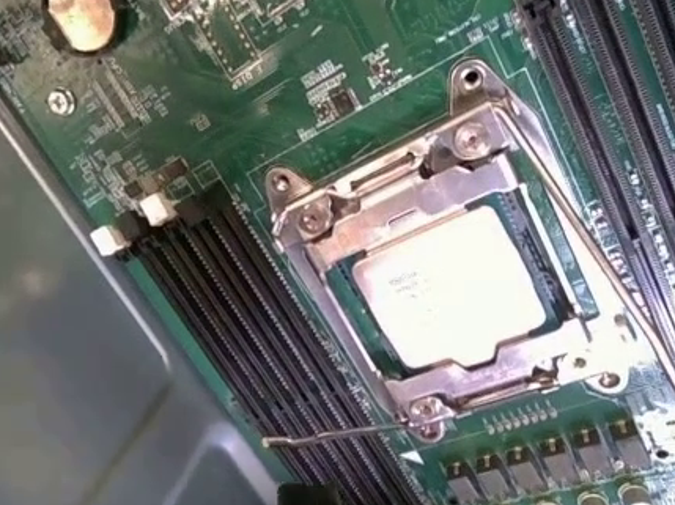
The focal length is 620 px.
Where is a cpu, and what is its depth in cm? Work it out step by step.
Location: (452, 287)
Opposite edges: (383, 331), (520, 258)
Size in the image = sqrt((520 - 383)**2 + (331 - 258)**2) = 155 px
Actual size ~ 4.3 cm
Depth = focal length * actual size / size in the image = 620 * 4.3 / 155 = 17.2 cm
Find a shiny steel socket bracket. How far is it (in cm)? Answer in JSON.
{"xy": [447, 180], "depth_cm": 15.7}
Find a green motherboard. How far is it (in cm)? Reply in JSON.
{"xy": [420, 22], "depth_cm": 14.8}
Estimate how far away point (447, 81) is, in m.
0.153
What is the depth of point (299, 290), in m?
0.193
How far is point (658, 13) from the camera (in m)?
0.131
